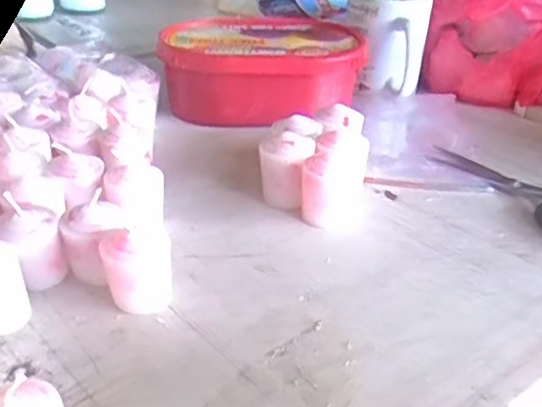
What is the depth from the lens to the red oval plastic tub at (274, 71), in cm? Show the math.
Edge pixels: (157, 53), (367, 53)
Physical size across the line of sight ≈ 20.6 cm
Apparent size = 367 - 157 = 210 px
Focal length ≈ 620 px
Distance from the camera = focal length * physical size / apparent size = 620 * 20.6 / 210 = 60.8 cm
